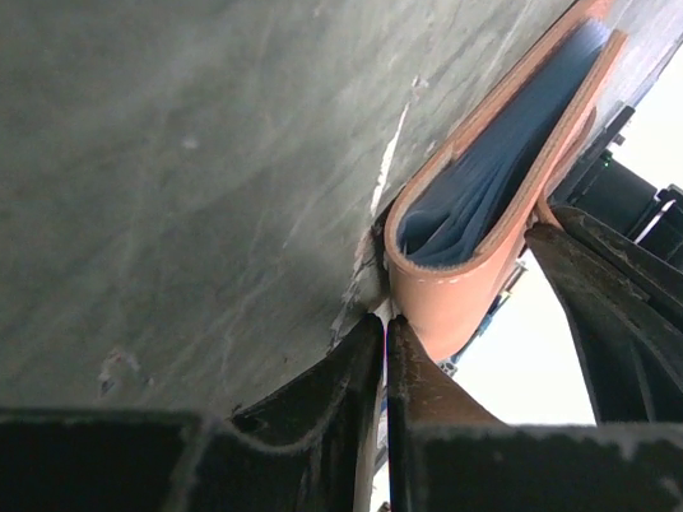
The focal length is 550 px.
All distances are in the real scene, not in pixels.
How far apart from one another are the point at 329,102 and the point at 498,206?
0.062 metres

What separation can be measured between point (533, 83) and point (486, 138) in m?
0.016

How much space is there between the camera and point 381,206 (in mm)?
98

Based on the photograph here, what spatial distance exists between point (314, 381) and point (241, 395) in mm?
17

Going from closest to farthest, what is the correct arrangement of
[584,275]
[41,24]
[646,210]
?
1. [41,24]
2. [584,275]
3. [646,210]

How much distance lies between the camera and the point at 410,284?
10.7cm

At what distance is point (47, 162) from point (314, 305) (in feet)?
0.227

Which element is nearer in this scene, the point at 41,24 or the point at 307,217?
the point at 41,24

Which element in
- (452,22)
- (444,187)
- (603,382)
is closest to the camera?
(452,22)

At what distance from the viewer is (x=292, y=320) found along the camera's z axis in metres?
0.099

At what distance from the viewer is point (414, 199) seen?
0.333 ft

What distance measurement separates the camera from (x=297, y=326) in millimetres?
105

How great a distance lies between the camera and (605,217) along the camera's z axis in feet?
1.484

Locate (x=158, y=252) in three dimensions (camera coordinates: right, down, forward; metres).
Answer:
(-0.017, 0.000, 0.053)

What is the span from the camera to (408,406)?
0.270ft

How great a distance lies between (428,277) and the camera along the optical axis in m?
0.102

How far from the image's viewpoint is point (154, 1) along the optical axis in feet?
0.115

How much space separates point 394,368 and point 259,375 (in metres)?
0.025

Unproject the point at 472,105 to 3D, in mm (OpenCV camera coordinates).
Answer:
(25, -29, 102)

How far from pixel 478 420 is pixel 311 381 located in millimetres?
31

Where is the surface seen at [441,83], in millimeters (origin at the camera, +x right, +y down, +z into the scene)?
(15, -26, 82)

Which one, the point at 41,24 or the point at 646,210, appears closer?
the point at 41,24

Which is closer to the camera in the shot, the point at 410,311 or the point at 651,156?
the point at 410,311
